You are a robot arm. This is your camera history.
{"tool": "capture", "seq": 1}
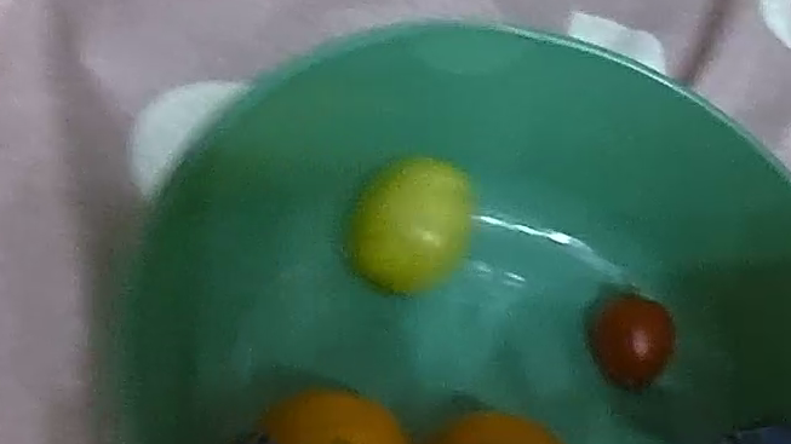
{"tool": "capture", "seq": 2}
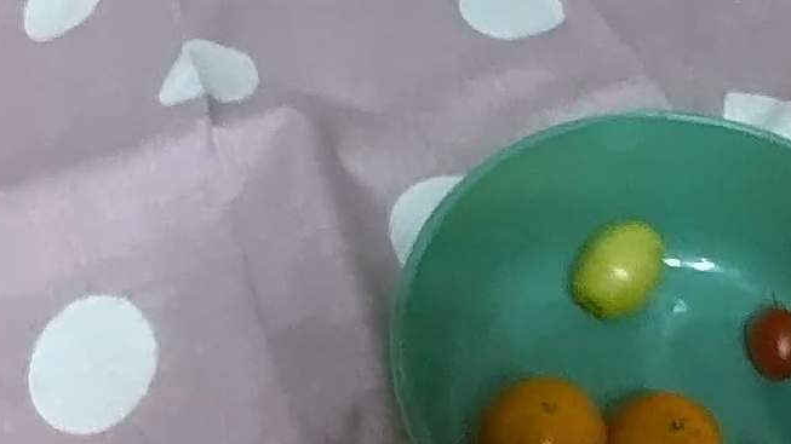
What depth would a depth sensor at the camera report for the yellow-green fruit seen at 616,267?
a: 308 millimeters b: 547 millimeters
a: 308 millimeters
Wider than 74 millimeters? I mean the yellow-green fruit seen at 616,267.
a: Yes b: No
b: No
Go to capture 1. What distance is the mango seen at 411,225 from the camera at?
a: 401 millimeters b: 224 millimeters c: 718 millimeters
b: 224 millimeters
